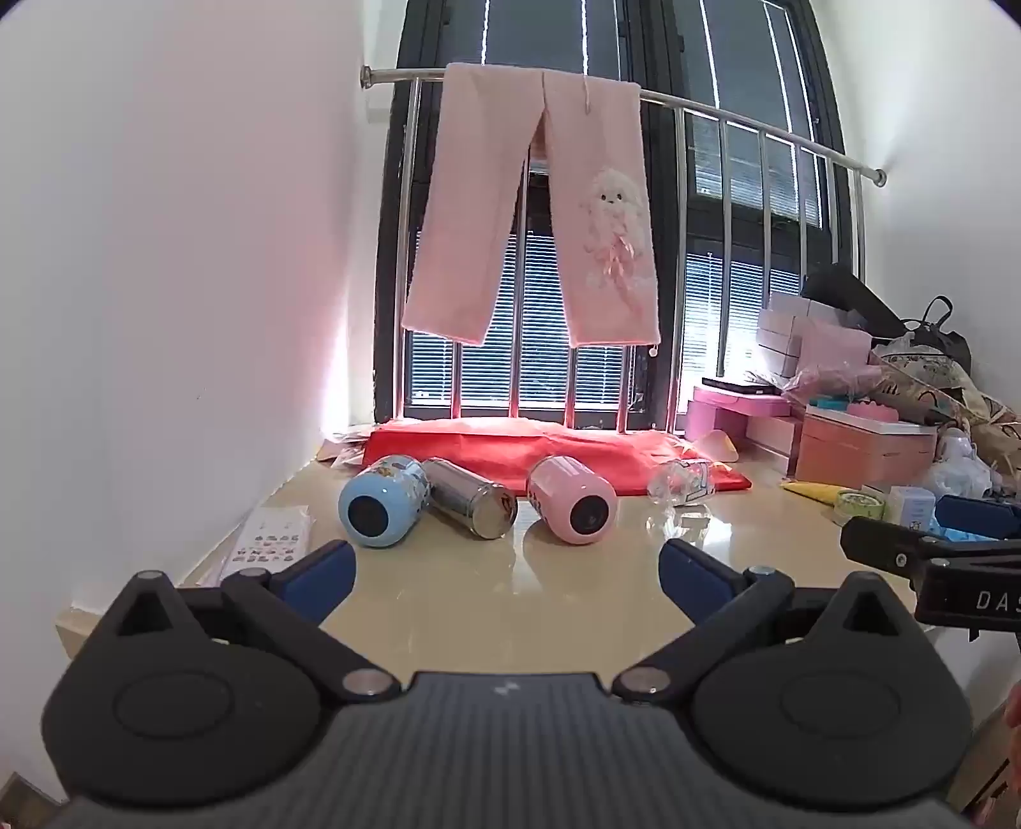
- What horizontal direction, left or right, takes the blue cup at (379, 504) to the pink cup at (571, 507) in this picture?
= right
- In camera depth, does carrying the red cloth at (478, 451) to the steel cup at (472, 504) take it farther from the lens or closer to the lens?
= closer
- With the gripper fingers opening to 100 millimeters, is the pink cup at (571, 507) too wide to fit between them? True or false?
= False.
